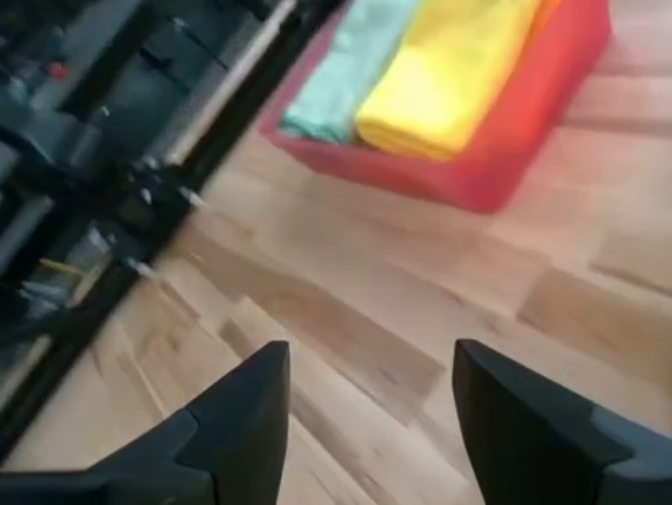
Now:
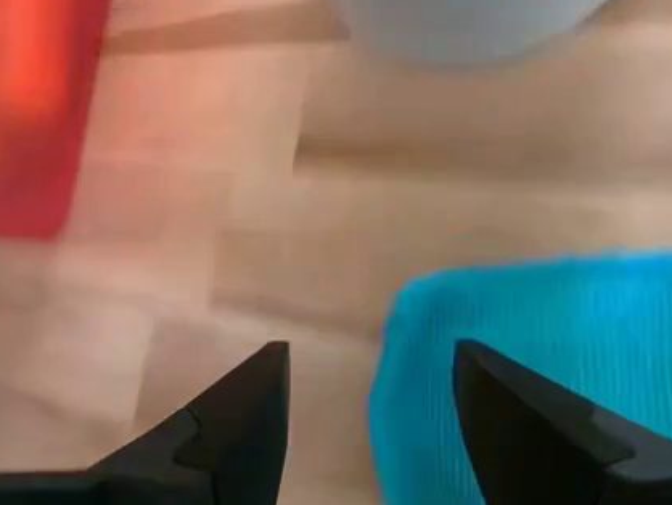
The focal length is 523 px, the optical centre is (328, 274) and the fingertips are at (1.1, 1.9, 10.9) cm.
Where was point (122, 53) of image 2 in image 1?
[573, 127]
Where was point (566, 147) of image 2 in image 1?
out of view
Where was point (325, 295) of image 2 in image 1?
out of view
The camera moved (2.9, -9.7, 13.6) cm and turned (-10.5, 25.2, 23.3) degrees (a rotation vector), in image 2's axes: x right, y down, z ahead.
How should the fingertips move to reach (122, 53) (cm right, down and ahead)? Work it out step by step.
Same point in image 1: (573, 127)
Lens distortion: small
Without the rotation = (573, 127) rotated by (10.5, -25.2, -23.3) degrees = (246, -8)
Shift in x = 246 - 122 = 124 px
Pixels from centre = 246 - 328 = -82 px
Depth = (focal length * move right - pixels from centre * move ahead) / shift = (523 * 2.9 - (-82) * 13.6) / 124 = (1516.7 - (-1115.2)) / 124 = 2631.9 / 124 = 21.2 cm
Right of the camera = (x - centre x) * depth / focal length = (122 - 328) * 21.2 / 523 = -8.4 cm
Down from the camera = (y - centre y) * depth / focal length = (53 - 274) * 21.2 / 523 = -9.0 cm
From the fingertips = (right, down, depth) - fingertips = (-8.4, -9.0, 21.2) - (1.1, 1.9, 10.9) = (-9.5, -10.9, 10.3) cm
Between the fingers? no
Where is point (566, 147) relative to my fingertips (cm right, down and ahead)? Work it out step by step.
Same point in image 1: out of view, so can't triangulate
Depth by eye: about 13.5 cm
Right of the camera = (x - centre x) * depth / focal length = (566 - 328) * 13.5 / 523 = 6.1 cm
Down from the camera = (y - centre y) * depth / focal length = (147 - 274) * 13.5 / 523 = -3.3 cm
From the fingertips = (right, down, depth) - fingertips = (6.1, -3.3, 13.5) - (1.1, 1.9, 10.9) = (5.0, -5.2, 2.6) cm
Between the fingers? no
